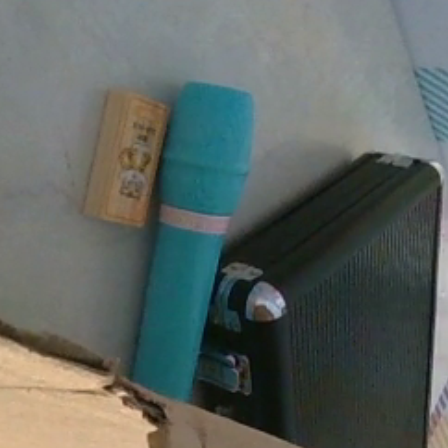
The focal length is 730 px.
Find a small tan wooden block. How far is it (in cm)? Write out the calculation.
Position in the image: (132, 119)
Edges: (114, 222), (140, 95)
Size in the image = √((140 - 114)² + (222 - 95)²) = 130 px
Physical size ≈ 6.1 cm
Distance = focal length · physical size / size in the image = 730 · 6.1 / 130 = 34.3 cm
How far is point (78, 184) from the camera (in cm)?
34.2
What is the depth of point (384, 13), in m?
0.501
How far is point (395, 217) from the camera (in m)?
0.451
